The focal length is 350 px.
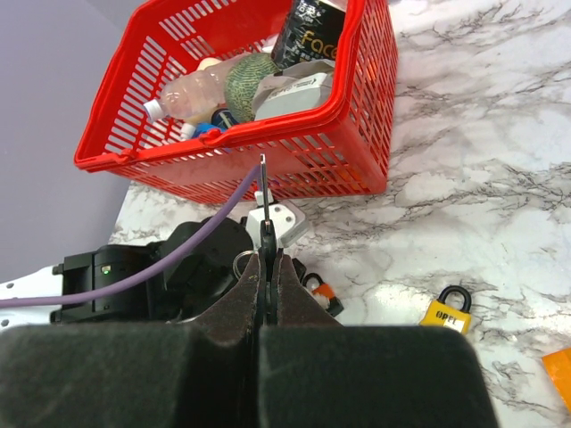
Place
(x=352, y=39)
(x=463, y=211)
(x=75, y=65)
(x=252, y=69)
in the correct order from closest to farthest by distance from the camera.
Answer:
(x=352, y=39) < (x=463, y=211) < (x=252, y=69) < (x=75, y=65)

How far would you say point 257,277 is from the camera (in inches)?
4.48

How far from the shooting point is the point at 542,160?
41.3cm

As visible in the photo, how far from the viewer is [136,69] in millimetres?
605

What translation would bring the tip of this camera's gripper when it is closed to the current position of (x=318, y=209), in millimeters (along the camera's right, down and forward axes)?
(54, -29, 407)

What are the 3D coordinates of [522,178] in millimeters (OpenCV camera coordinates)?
(283, -45, 418)

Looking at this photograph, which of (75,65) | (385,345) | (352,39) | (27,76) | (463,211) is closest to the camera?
(385,345)

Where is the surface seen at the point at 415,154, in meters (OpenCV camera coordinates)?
(0.183, -0.088, 0.502)

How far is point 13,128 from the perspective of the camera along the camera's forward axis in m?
0.704

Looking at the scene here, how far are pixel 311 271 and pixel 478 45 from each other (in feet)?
1.360

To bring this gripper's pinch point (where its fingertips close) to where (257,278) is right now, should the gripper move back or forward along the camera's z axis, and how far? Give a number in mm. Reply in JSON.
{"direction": "back", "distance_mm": 36}

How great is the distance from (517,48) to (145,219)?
0.750 m

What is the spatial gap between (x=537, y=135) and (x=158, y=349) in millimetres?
518

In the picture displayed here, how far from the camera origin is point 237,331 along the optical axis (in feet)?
0.238

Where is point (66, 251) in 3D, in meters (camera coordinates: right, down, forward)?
(-0.506, 0.080, 0.793)

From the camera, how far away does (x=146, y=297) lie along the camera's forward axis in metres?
0.320

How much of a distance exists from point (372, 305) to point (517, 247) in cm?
18.3

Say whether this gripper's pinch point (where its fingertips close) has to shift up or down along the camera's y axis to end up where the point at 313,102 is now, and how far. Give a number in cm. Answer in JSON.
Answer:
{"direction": "up", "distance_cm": 14.4}

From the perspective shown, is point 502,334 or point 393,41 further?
point 393,41

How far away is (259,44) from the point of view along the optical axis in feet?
2.049

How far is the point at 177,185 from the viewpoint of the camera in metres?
0.569

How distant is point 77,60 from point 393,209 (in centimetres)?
78.6

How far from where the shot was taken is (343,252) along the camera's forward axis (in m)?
0.507

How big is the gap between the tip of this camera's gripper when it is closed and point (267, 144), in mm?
246

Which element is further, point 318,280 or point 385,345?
point 318,280

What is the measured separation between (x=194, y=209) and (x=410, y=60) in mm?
483

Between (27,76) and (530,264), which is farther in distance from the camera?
(27,76)
